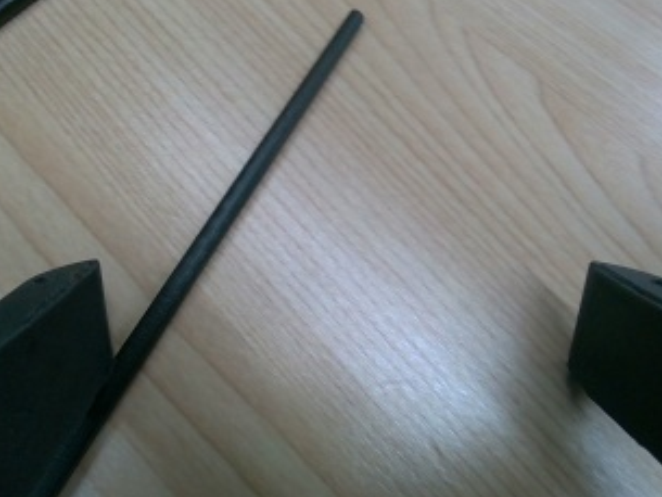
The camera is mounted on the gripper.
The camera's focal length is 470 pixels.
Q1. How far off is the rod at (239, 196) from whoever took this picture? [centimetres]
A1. ~10.5 centimetres

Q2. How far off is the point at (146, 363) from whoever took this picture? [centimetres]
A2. ~9.3 centimetres

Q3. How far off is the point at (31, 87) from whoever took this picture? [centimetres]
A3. ~11.2 centimetres

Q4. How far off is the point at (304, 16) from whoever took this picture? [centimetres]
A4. ~12.5 centimetres

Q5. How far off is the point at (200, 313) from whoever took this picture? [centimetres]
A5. ~9.7 centimetres

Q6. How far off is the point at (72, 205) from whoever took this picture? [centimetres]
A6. ~10.3 centimetres

